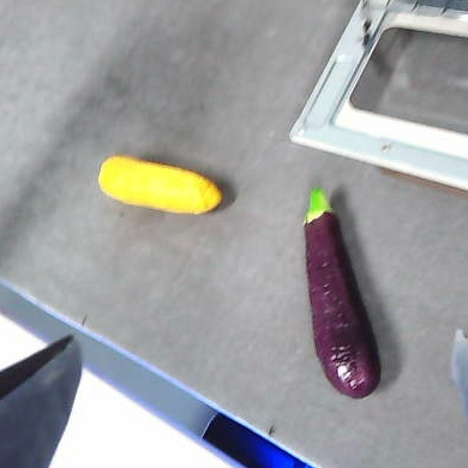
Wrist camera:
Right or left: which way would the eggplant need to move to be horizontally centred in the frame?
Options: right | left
left
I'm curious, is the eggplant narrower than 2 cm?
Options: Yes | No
No
